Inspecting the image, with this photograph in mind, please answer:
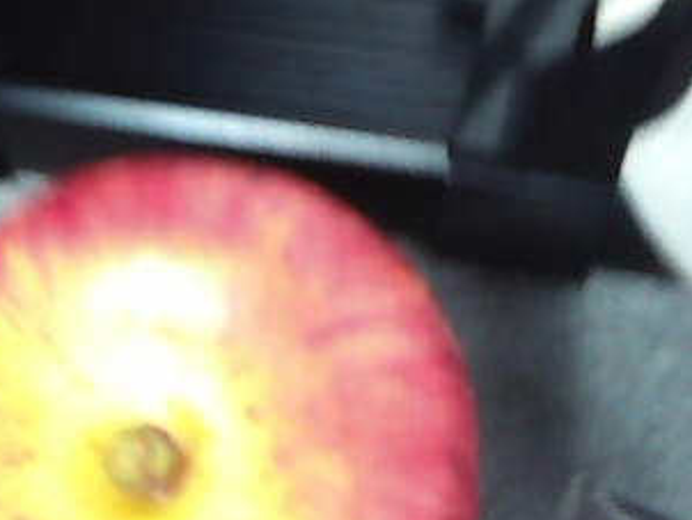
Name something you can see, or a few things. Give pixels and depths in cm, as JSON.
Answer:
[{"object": "apple", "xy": [159, 470], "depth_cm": 9.7}]

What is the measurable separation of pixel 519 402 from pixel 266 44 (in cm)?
7.5

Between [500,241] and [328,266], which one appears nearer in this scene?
[328,266]

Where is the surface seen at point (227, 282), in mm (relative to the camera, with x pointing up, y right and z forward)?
(-2, -12, 101)

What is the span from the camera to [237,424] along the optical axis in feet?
0.320

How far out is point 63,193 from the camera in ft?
0.362

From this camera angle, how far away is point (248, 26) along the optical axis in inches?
7.31

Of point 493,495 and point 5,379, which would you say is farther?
point 493,495

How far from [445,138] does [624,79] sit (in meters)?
0.036

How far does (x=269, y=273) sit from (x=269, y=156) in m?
0.063

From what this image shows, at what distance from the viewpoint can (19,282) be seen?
0.337 ft

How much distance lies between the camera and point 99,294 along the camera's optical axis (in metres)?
0.102

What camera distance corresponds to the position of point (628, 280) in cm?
16.9

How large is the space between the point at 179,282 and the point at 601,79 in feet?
0.255

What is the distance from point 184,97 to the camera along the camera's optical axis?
18.0 centimetres

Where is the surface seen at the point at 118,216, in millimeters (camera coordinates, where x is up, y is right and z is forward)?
(5, -24, 105)

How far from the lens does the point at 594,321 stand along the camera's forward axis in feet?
0.547

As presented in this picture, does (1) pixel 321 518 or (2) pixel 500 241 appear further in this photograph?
(2) pixel 500 241
